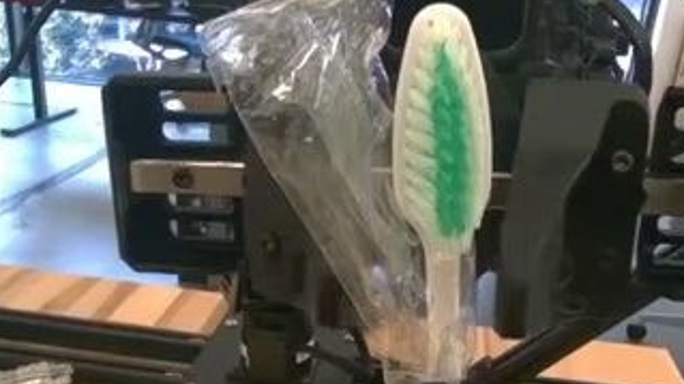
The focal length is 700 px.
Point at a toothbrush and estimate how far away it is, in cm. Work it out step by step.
Position in the image: (442, 127)
Endpoints: (395, 192), (487, 192)
Apparent size = 487 - 395 = 92 px
Real size: about 1.6 cm
Distance = focal length * real size / apparent size = 700 * 1.6 / 92 = 12.2 cm
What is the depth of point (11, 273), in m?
0.695
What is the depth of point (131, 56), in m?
4.068
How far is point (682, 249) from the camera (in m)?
0.187
